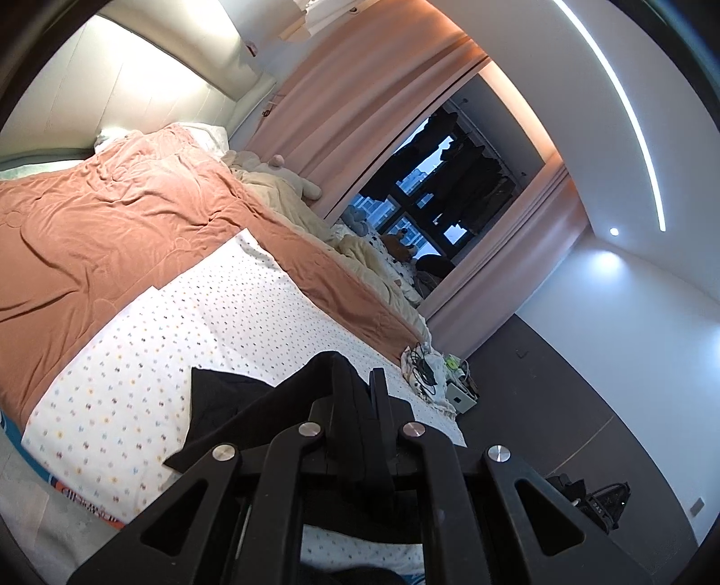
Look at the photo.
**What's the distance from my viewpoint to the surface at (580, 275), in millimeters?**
around 1847 millimeters

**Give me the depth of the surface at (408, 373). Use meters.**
around 1.175 meters

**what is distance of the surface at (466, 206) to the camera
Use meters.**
around 2.177 meters

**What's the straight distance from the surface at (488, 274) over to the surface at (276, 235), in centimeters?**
around 166.3 centimeters

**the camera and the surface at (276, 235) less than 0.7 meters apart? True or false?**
false

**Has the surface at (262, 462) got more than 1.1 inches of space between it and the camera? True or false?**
true

